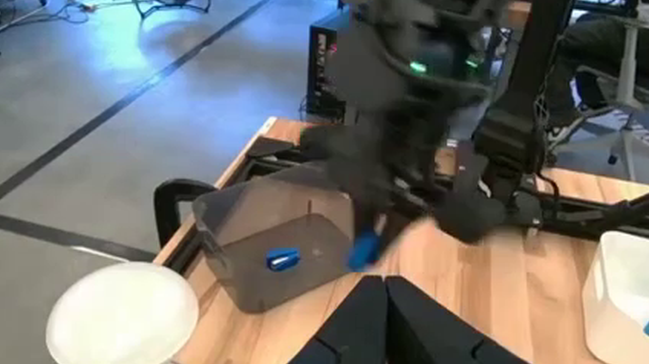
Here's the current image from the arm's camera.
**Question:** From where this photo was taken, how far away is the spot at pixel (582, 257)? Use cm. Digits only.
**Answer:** 64.4

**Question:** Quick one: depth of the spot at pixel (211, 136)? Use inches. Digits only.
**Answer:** 98.5

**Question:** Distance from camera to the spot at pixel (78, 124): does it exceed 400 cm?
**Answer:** No

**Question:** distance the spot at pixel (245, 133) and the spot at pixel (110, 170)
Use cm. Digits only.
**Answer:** 66.3

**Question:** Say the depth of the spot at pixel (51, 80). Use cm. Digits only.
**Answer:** 294.9

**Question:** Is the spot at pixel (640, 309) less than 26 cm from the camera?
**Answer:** No

